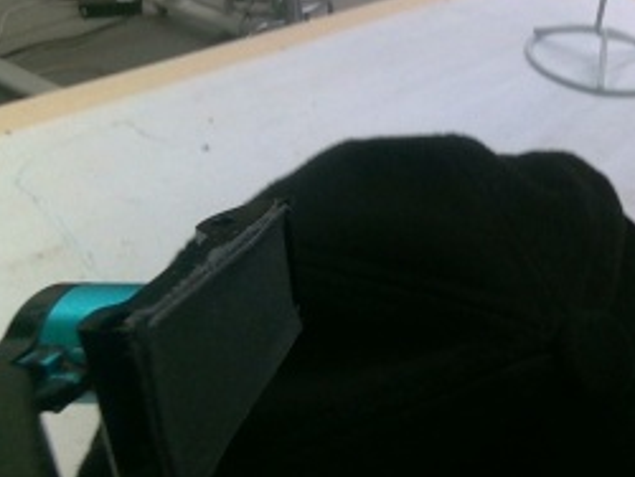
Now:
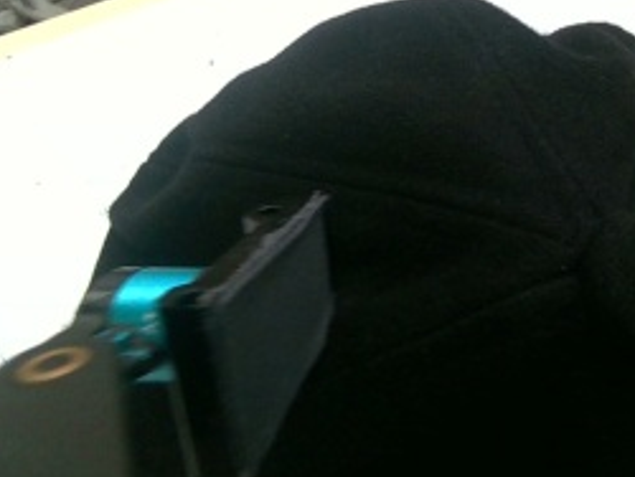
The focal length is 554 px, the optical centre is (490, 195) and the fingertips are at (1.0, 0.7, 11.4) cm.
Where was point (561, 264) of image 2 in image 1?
[541, 344]
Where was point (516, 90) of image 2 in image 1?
[505, 217]
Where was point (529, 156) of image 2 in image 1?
[517, 268]
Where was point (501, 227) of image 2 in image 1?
[500, 319]
